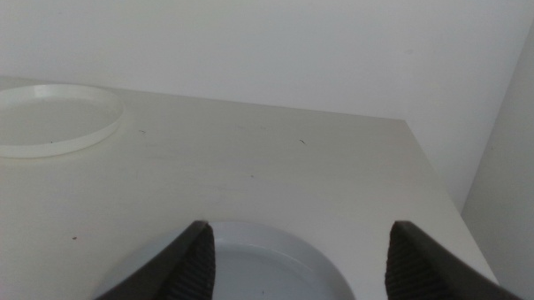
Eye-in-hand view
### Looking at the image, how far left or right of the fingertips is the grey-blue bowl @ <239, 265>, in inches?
left 1.7 in

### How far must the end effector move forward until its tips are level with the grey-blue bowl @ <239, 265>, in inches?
6.8 in

